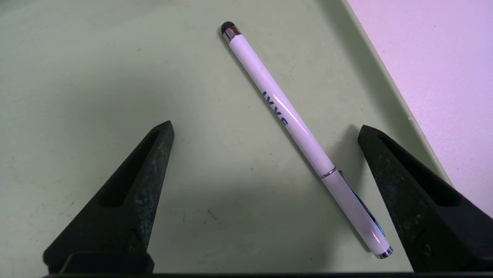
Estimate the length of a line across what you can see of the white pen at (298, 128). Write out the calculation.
Actual span ≈ 13.8 cm
Endpoints: (224, 22), (387, 256)
Span in the image = sqrt((387 - 224)^2 + (256 - 22)^2) = 285 px
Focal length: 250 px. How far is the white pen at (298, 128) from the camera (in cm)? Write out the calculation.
Distance = focal length * actual span / span in the image = 250 * 13.8 / 285 = 12.1 cm
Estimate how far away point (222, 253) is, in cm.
12.1
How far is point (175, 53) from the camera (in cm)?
13.0
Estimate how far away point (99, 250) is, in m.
0.062
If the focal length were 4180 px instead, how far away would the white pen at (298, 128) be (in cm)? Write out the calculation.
Distance = focal length * actual span / span in the image = 4180 * 13.8 / 285 = 202.4 cm
